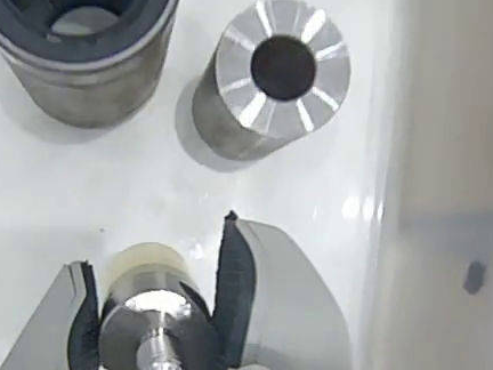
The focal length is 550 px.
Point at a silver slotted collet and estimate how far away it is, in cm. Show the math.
Location: (269, 80)
Edges: (215, 53), (336, 114)
Span in the image = √((336 - 215)² + (114 - 53)²) = 136 px
Physical span ≈ 3.8 cm
Distance from the camera = focal length · physical span / span in the image = 550 · 3.8 / 136 = 15.4 cm
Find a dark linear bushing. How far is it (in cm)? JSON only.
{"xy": [72, 17], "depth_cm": 18.9}
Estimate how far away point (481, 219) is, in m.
0.155
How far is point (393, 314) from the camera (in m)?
0.200
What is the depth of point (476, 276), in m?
0.155
